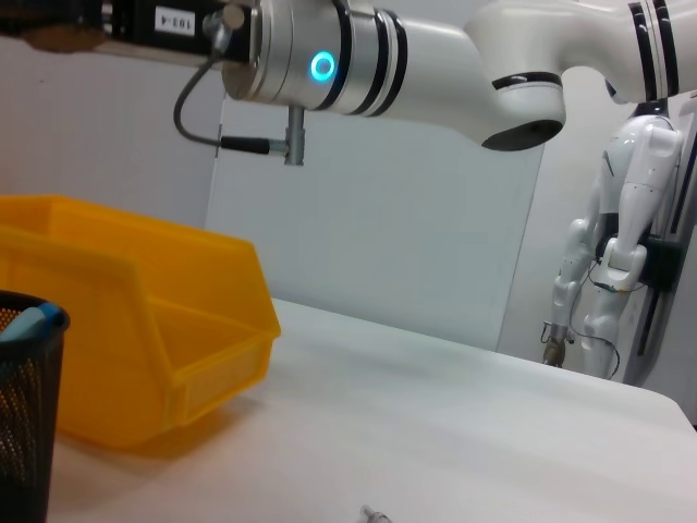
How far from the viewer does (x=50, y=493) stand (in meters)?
0.351

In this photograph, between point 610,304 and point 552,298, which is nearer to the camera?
point 610,304

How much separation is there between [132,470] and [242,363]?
98mm

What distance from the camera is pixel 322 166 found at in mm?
828

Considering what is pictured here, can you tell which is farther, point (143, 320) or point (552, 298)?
point (552, 298)

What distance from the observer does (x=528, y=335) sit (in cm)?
242.6

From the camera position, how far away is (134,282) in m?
0.365

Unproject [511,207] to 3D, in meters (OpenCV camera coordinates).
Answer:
(0.196, -0.065, 0.766)

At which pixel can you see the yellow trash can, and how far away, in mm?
[132, 328], 372 mm

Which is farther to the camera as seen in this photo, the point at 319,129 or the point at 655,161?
the point at 655,161

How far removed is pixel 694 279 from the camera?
1.793 meters

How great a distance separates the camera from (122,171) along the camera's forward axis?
2.246 feet

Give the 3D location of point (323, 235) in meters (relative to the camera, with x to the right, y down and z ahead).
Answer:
(-0.022, -0.036, 0.837)

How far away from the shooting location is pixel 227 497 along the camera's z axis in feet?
1.233

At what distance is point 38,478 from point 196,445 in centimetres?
13.6

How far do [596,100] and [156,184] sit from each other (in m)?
1.920

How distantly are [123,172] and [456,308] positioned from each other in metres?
0.407

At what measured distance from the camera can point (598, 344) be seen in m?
1.726
